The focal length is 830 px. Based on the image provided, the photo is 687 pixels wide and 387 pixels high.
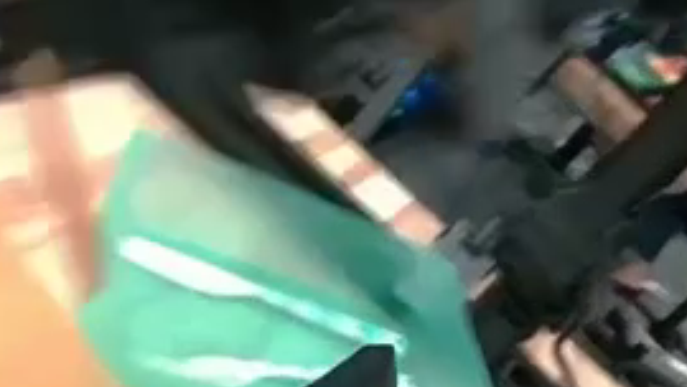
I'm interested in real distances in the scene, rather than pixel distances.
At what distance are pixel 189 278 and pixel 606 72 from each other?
1466 mm

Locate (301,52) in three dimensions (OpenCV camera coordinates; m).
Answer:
(-0.010, -0.038, 0.228)

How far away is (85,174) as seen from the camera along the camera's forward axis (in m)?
0.57

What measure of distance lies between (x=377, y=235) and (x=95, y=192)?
0.20 m

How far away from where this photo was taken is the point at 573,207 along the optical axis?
59.6cm

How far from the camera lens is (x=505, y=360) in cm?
65.5

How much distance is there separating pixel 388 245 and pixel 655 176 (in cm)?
20.7

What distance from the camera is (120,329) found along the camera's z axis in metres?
0.49

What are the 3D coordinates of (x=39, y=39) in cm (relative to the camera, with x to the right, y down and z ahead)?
(-7.0, -3.6, 20.9)

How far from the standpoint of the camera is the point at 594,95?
1.80 meters

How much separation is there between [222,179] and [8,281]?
191mm

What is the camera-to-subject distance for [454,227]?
0.79 m

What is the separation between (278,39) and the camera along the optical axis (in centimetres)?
22.6

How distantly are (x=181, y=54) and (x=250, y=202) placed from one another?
37.0 centimetres

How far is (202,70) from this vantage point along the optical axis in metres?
0.22

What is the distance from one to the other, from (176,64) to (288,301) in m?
0.39

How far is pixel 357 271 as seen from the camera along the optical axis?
0.64 m

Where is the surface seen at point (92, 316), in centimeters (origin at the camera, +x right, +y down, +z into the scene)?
(-13.6, 6.9, 48.4)
